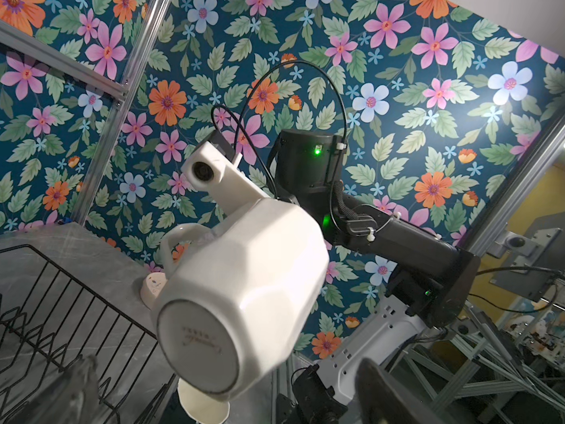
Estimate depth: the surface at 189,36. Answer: 73.2 centimeters.
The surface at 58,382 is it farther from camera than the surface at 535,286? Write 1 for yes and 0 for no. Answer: 0
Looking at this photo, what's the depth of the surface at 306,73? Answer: Approximately 76.0 centimeters.
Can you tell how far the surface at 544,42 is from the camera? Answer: Approximately 77.1 centimeters.
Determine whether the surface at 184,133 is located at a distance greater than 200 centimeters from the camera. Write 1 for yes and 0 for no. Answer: 0
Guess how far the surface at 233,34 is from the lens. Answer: Estimated at 73.8 centimeters.
